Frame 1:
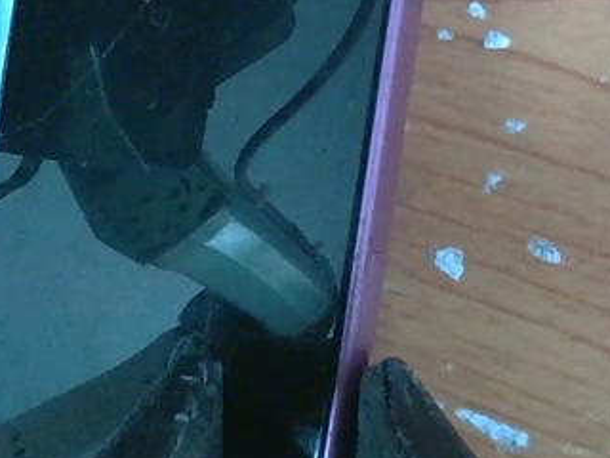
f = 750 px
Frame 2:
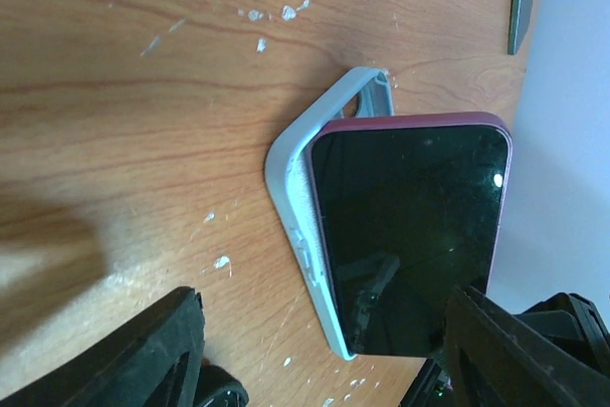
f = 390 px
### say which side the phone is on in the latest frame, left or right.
right

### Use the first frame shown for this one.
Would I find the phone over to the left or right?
left

